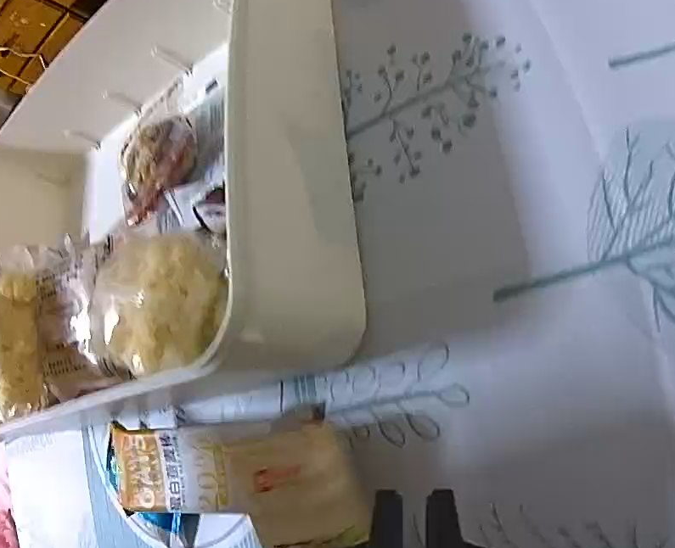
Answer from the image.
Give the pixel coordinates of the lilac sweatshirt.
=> There isn't a lilac sweatshirt in this view.
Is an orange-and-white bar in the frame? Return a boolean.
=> true
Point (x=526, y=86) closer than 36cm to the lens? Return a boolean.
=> true
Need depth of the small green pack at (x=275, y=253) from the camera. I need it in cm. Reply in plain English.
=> There isn't a small green pack in this view.
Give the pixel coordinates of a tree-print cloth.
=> (x=664, y=209)
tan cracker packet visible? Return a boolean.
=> true
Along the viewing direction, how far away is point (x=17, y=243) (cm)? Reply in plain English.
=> Seen from the camera, point (x=17, y=243) lies at a depth of 37.7cm.
